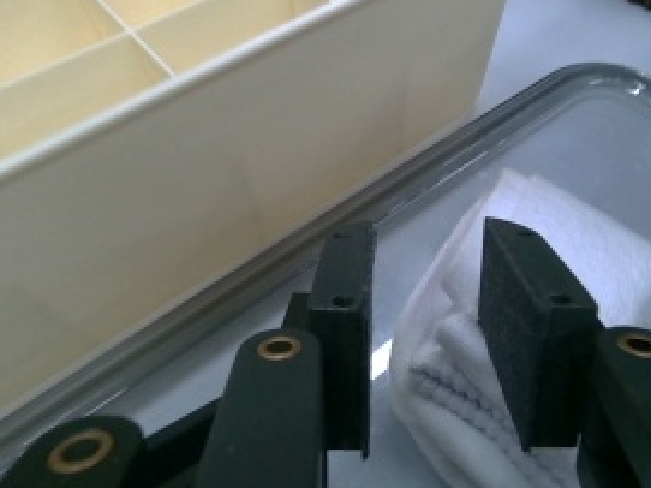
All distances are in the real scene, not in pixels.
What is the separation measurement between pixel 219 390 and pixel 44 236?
0.209ft

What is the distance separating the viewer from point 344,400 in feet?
0.25

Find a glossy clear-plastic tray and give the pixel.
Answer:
(635,99)

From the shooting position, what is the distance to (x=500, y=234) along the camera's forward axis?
89mm

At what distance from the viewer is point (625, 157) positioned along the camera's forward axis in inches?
7.20

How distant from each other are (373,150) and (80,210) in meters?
0.09

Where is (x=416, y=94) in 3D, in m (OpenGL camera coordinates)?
(0.029, 0.047, -0.163)

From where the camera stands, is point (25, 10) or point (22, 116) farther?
point (25, 10)

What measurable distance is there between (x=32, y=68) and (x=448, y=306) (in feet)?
0.63

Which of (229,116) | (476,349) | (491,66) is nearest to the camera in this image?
(476,349)

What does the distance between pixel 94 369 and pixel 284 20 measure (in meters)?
0.13

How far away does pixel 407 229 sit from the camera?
6.87 inches

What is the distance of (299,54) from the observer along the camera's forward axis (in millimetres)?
121

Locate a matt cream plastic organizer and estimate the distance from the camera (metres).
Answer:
[166, 222], 0.134 metres

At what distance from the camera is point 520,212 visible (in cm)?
13.0

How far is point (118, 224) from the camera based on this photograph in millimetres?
125

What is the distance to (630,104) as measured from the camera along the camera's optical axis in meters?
0.20

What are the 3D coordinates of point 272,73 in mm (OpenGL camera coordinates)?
(-12, 39, -120)

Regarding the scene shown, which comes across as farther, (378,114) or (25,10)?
(25,10)
